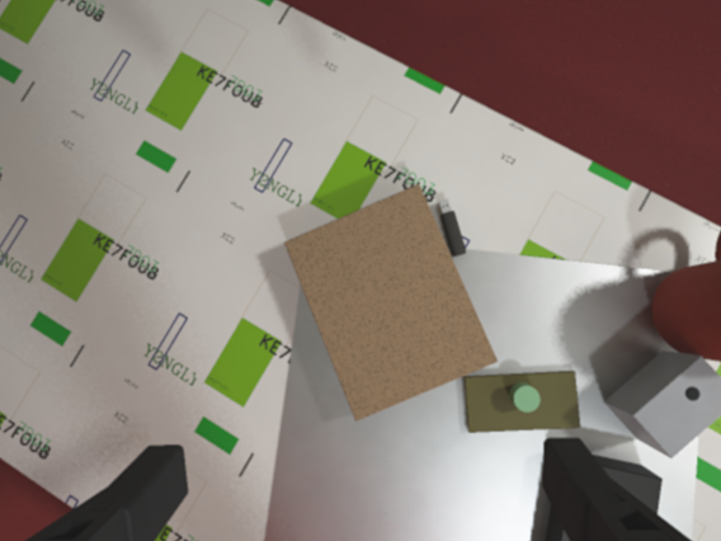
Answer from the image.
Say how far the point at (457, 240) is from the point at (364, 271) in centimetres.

8.7

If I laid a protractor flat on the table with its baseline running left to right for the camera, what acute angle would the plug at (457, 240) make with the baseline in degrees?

75

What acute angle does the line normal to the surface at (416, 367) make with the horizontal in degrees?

90

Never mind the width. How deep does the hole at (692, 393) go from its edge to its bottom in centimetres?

1.6

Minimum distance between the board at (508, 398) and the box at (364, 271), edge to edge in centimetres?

0.5

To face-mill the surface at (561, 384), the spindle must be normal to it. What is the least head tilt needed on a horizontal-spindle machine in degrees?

90

